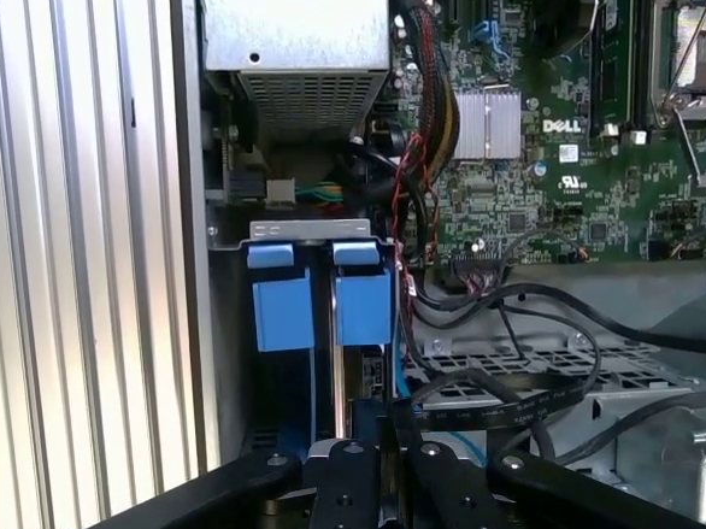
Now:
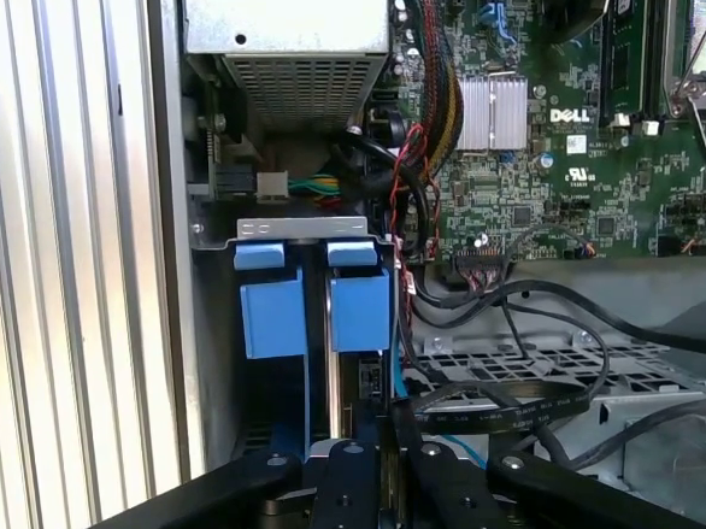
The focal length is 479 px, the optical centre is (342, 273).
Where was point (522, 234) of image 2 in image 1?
[517, 239]
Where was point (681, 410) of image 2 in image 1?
[668, 403]
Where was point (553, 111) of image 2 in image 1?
[546, 122]
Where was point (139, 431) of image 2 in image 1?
[148, 431]
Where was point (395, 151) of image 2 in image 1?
[396, 159]
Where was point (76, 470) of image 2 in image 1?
[87, 469]
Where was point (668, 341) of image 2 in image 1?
[658, 341]
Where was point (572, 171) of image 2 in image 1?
[565, 179]
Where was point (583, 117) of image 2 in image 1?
[575, 127]
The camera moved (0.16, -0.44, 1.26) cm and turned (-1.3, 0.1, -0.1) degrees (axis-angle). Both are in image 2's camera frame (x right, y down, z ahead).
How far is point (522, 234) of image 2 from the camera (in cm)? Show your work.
In image 1: (517, 239)
Lens distortion: small
Without the rotation = (517, 239) rotated by (1.3, -0.1, 0.1) degrees = (516, 228)
Disparity in x = 516 - 522 = -6 px, too small to triangulate
Depth by eye ~ 30.9 cm
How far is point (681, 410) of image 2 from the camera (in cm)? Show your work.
In image 1: (668, 403)
Lens distortion: small
Without the rotation = (668, 403) rotated by (1.3, -0.1, 0.1) degrees = (665, 392)
Disparity in y = 392 - 410 = -18 px
Pixels from centre = 392 - 273 = 119 px
Depth = (focal length * move down - pixels from centre * move ahead) / disparity = (479 * (-0.44) - 119 * 1.26) / (-18) = (-210.76 - 149.94) / (-18) = -360.7 / (-18) = 20.0 cm
